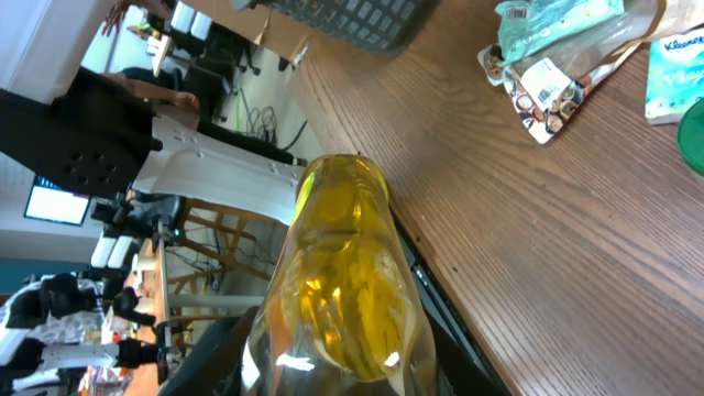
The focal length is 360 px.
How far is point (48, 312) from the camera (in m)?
0.884
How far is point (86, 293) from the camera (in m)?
0.928
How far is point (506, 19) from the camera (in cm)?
42.9
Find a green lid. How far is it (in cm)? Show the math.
Pixel: (690, 133)
Endpoints: (690, 107), (690, 168)
Size in the image = 168 - 107 = 61 px
Real size ≈ 4.5 cm
Distance = focal length × real size / size in the image = 360 × 4.5 / 61 = 26.6 cm
